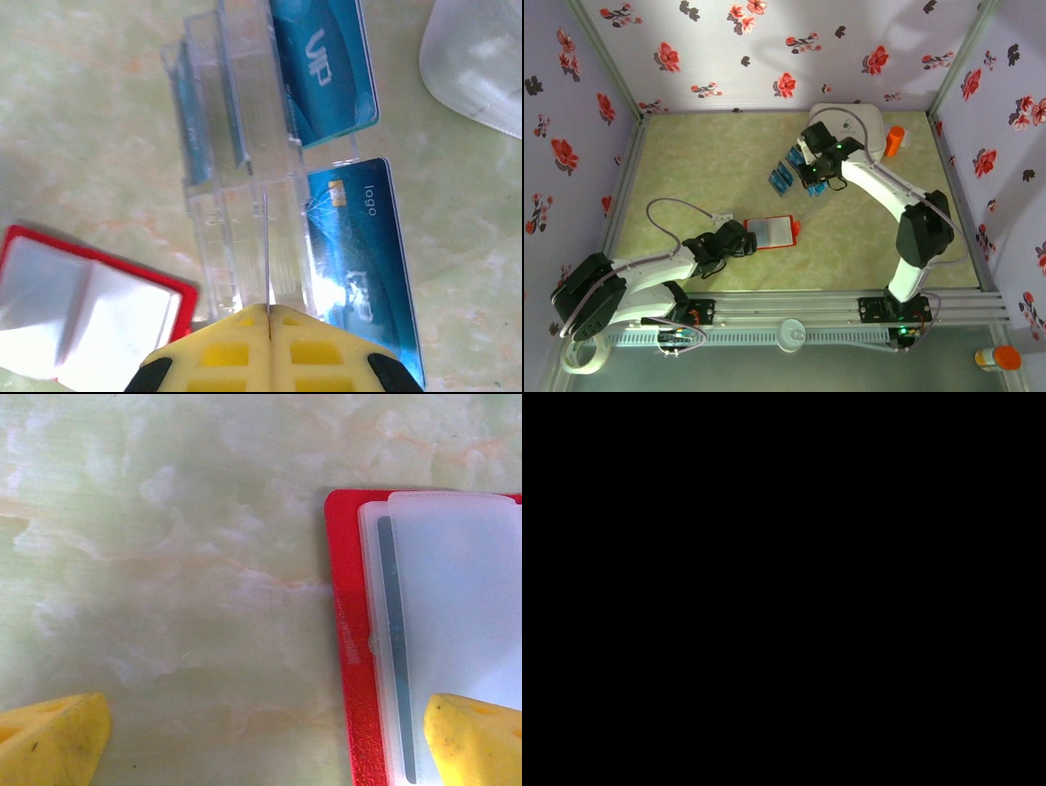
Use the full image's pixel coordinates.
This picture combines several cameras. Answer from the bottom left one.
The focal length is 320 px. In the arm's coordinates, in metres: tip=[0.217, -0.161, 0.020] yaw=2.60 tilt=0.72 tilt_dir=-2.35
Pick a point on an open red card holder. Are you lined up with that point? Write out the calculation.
Open red card holder: pixel (347, 639)
Going straight down, the gripper lands at: (259, 686)
Offset right in the image ≈ 0.028 m
Offset up in the image ≈ 0.016 m
Image right, in the arm's axes = (cos(yaw), sin(yaw)) = (cos(2.60), sin(2.60)) = (-0.857, 0.516)
Image up, in the arm's axes = (-sin(yaw), cos(yaw)) = (-0.516, -0.857)
Move = offset right × image right + offset up × image up = 0.028 × (-0.857, 0.516) + 0.016 × (-0.516, -0.857) = (-0.032, 0.001) m
New position = tip + move = (0.217, -0.161) + (-0.032, 0.001) = (0.185, -0.160) m
Length of the move = √((-0.032)² + 0.001²) = 0.032 m
Lined up (within 0.02 m)? 0.032 ≥ 0.02, so no
